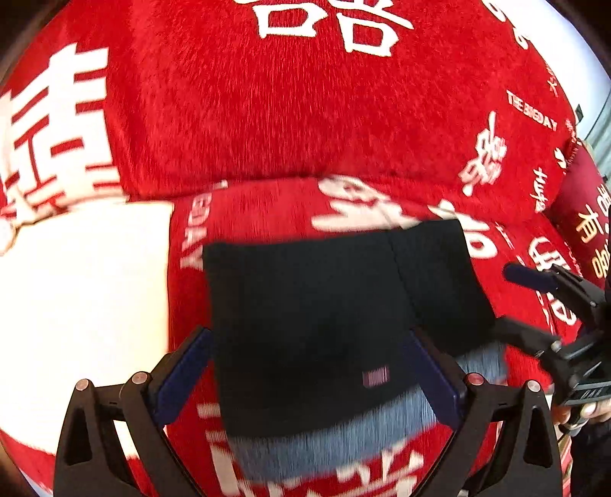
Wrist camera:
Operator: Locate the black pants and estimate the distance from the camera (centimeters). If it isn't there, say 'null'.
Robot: (305, 298), 18.4 centimeters
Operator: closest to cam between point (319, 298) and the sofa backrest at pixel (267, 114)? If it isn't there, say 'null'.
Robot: Point (319, 298) is nearer.
